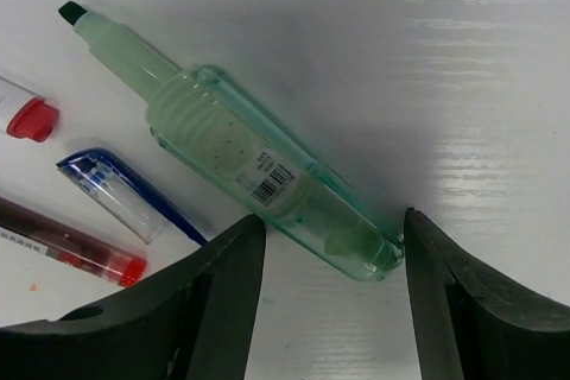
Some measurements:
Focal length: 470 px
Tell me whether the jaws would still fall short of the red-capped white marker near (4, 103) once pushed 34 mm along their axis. Nope
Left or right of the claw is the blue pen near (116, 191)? Left
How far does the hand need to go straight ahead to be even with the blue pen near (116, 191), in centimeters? Around 0.5 cm
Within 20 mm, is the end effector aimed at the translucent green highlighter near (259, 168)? Nope
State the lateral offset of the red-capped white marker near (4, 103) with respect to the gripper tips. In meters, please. Left: 0.092 m
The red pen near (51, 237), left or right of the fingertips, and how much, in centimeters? Left: 9.1 cm
